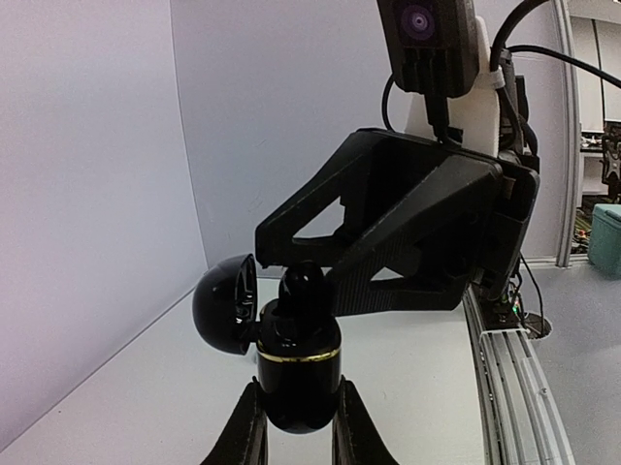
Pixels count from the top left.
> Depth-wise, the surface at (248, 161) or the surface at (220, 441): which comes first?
The surface at (220, 441) is nearer.
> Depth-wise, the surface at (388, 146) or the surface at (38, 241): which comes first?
The surface at (388, 146) is nearer.
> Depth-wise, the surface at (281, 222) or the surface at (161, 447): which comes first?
The surface at (281, 222) is nearer.
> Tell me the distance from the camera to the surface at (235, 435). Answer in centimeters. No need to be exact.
About 7 cm from the camera.
